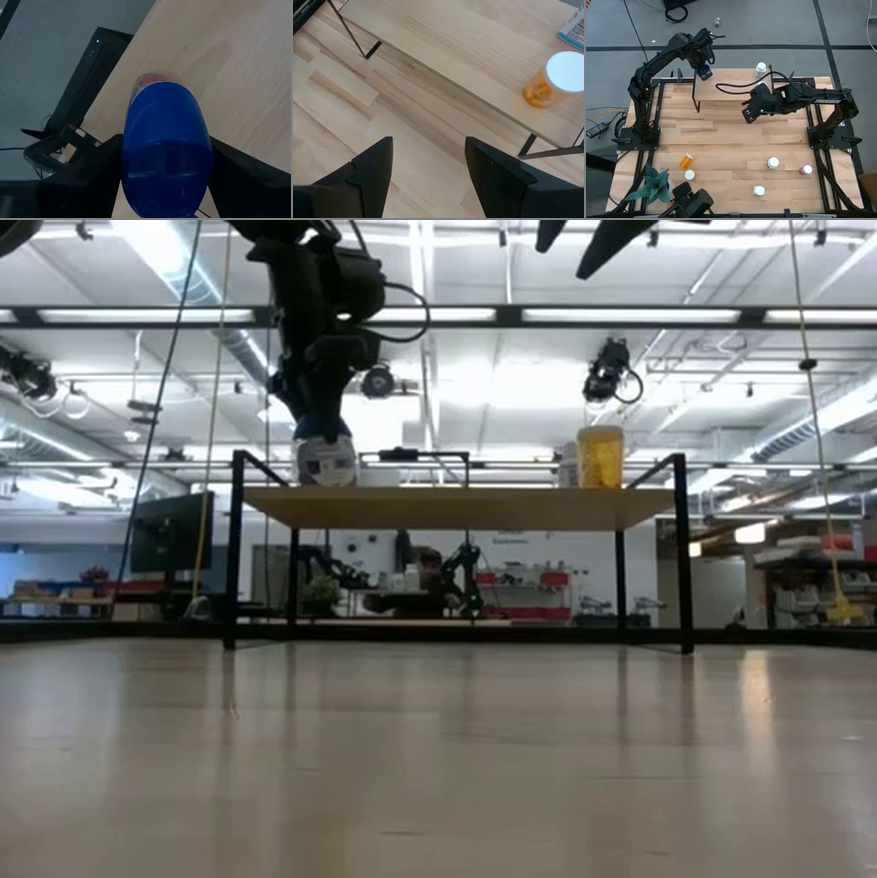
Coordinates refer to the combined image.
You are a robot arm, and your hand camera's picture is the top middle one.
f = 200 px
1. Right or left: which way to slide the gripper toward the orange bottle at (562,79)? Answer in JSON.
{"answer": "right"}
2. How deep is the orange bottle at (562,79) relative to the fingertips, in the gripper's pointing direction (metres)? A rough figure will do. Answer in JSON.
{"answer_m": 0.10}
